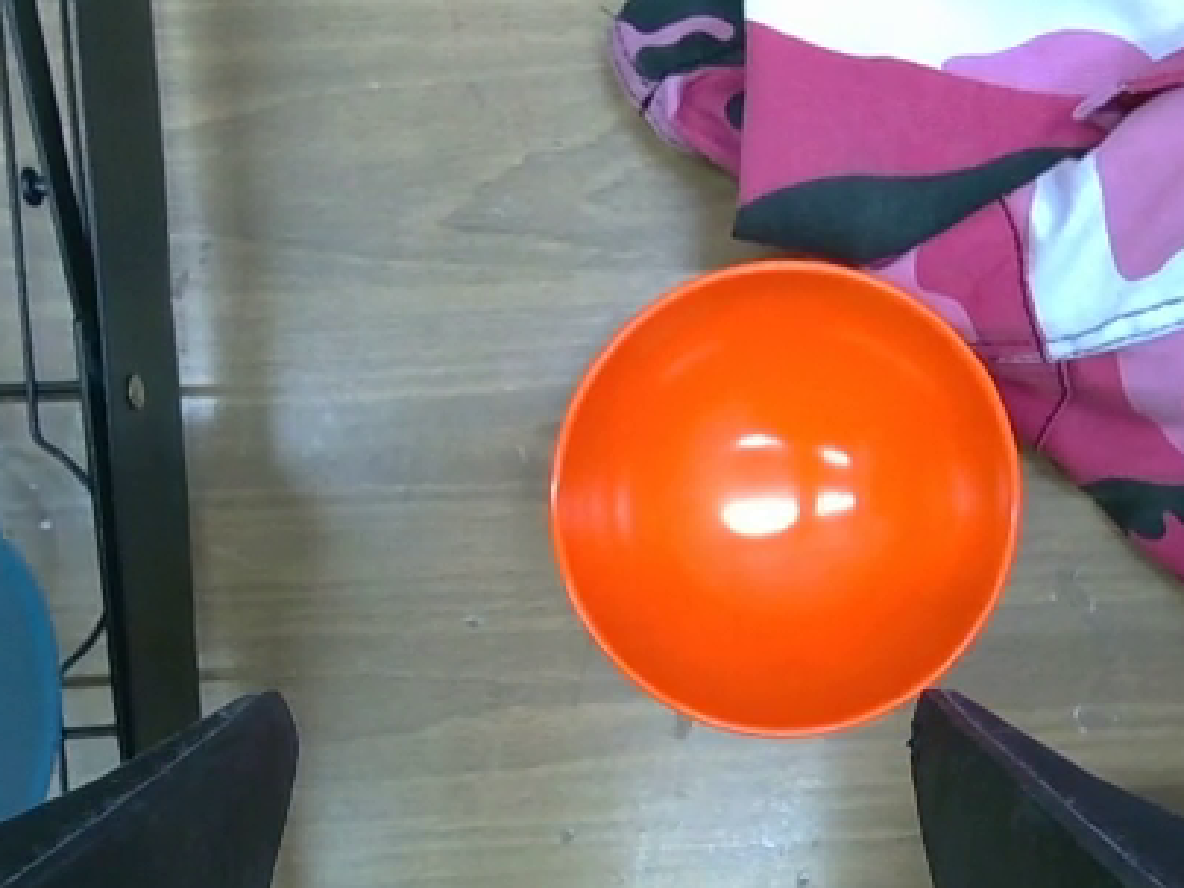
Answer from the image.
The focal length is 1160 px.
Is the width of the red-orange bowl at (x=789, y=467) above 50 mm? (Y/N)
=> Y
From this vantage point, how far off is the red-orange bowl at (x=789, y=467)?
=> 30.0 cm, roughly.
